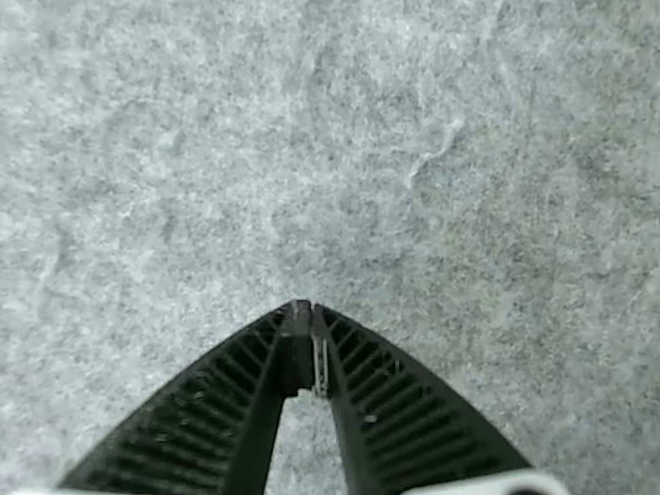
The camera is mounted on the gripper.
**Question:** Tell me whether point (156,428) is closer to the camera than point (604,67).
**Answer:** yep

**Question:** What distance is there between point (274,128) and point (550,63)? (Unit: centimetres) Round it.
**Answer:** 7 cm

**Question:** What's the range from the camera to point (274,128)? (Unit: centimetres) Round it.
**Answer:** 14 cm

